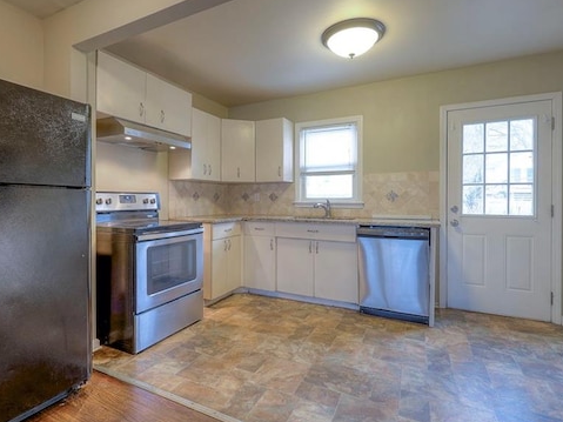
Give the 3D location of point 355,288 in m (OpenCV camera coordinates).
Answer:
(0.70, 0.74, 3.17)

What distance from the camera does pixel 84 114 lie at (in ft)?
5.56

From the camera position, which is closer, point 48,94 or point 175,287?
point 48,94

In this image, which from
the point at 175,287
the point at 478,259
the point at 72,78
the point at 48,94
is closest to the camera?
the point at 48,94

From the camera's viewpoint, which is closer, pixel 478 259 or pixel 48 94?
pixel 48 94

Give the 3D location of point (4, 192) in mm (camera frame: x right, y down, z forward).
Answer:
(-1267, -86, 1360)

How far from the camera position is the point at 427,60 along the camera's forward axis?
2.97 meters

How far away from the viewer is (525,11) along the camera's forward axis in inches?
87.9

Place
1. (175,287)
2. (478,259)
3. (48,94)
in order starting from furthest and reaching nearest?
(478,259)
(175,287)
(48,94)

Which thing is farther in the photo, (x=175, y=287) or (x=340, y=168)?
(x=340, y=168)

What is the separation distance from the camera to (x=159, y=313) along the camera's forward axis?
2379 millimetres

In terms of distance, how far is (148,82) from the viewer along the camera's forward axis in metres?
2.60

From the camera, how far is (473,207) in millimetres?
3214

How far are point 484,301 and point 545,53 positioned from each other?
7.52ft

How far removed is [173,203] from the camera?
3387mm

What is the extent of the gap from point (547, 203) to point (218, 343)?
3071 mm

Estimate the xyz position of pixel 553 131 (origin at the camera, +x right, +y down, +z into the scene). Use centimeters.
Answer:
(236, -71, 294)

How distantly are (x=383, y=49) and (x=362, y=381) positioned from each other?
2.54m

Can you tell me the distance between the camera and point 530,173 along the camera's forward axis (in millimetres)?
3034

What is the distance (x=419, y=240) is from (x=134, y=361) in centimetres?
241

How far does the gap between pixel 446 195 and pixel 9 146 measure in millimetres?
3442

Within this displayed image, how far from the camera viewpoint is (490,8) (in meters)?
2.18

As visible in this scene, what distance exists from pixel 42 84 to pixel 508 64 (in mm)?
3895
